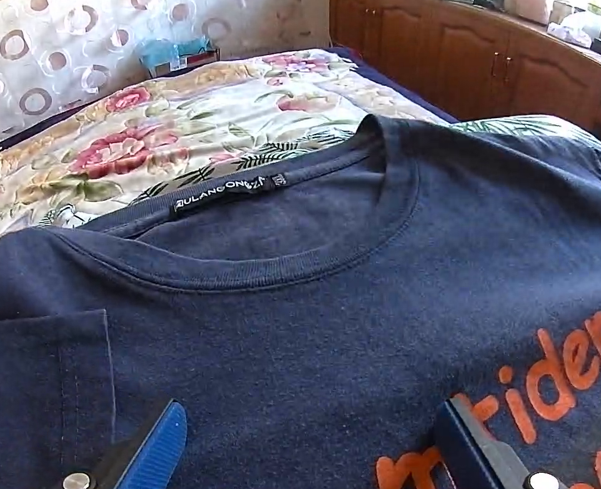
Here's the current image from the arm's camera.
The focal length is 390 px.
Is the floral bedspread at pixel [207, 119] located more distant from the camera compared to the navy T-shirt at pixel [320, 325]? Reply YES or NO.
YES
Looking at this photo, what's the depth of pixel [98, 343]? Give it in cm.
11.9 cm
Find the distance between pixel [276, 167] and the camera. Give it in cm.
19.9 cm
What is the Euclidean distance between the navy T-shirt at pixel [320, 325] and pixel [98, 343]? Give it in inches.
3.1 in
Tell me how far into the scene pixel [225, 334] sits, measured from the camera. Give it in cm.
12.8 cm
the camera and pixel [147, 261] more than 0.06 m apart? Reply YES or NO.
YES
